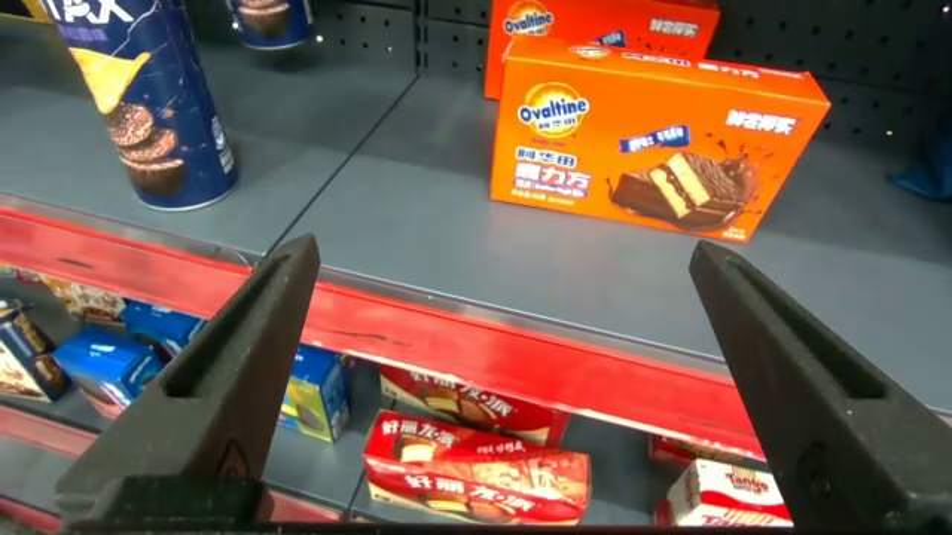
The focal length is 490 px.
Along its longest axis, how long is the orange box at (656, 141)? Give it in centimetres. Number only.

16.5

